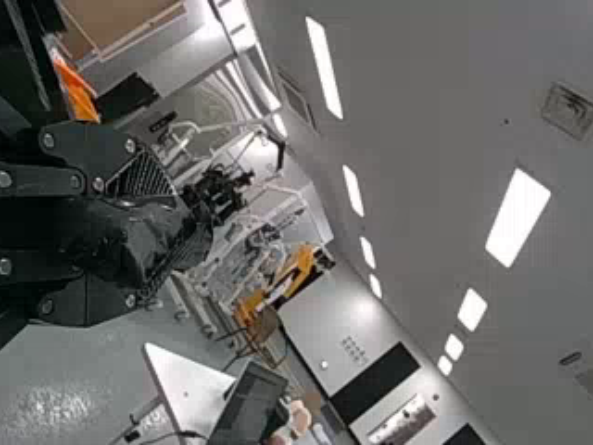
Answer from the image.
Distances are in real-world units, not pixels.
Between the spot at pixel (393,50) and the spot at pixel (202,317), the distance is 3.27 metres.
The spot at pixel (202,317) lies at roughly 4.45 metres from the camera.
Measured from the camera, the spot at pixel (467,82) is 2.53 metres away.
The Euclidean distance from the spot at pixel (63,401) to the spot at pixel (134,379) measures 0.67 metres.
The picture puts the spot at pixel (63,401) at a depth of 1.84 metres.
